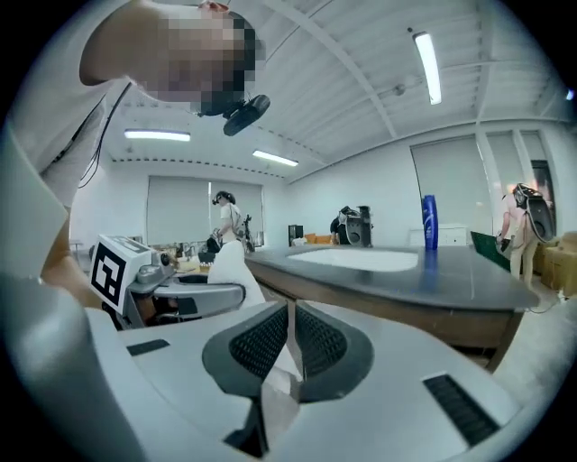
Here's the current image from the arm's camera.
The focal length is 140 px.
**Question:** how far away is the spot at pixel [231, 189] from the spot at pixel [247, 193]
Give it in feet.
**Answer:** About 2 ft apart.

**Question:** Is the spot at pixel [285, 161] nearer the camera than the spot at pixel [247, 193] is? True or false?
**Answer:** True

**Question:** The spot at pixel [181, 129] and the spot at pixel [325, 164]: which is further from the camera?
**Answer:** I'd go with the spot at pixel [325, 164].

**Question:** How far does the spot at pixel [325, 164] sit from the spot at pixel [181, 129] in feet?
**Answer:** It's about 12 ft.

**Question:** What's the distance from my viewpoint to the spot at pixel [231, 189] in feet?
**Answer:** Roughly 14 ft from the viewpoint.

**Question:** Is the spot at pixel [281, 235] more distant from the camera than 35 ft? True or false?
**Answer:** False

